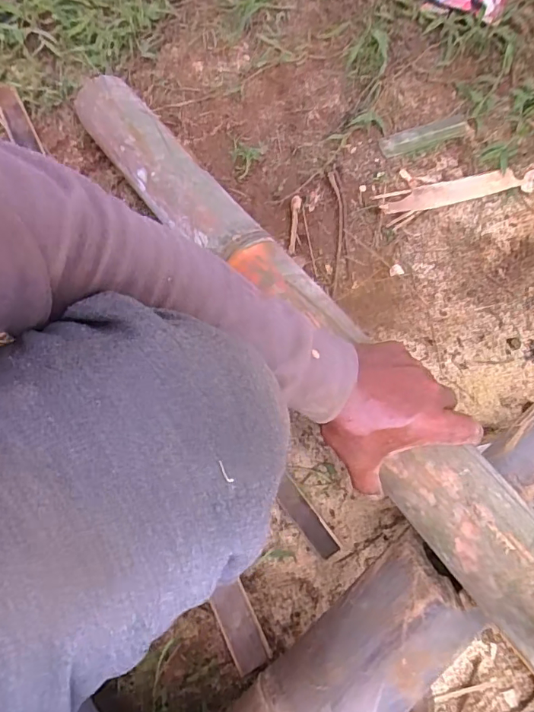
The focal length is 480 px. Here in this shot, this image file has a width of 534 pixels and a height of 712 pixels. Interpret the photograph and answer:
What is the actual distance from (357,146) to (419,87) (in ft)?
0.545

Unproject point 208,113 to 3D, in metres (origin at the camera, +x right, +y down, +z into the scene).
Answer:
(-0.092, -0.376, 0.749)

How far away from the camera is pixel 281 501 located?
1.800 feet

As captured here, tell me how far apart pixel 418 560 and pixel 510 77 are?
77.4 centimetres

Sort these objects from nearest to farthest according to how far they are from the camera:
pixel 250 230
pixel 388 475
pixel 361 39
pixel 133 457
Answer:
pixel 133 457 < pixel 388 475 < pixel 250 230 < pixel 361 39

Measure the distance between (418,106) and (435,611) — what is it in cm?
71.9

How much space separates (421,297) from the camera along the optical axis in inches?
25.80

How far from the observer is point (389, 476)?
398 mm

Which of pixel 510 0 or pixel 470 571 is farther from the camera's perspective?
pixel 510 0

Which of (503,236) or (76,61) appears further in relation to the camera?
(76,61)

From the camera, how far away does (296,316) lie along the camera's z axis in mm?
350

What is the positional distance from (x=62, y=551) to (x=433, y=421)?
0.282 m

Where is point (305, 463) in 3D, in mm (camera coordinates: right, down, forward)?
(45, 127, 570)

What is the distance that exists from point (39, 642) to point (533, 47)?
41.18 inches

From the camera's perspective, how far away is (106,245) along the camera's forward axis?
0.835ft

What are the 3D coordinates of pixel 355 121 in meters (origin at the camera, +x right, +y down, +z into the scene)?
(0.136, -0.359, 0.738)

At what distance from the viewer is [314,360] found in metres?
0.345

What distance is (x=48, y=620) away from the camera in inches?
7.78

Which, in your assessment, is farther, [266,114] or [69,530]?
[266,114]

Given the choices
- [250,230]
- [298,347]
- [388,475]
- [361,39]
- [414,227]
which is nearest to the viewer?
[298,347]

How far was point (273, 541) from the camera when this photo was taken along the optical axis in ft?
1.787

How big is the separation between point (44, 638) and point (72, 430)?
9.9 centimetres

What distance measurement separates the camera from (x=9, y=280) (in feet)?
0.717
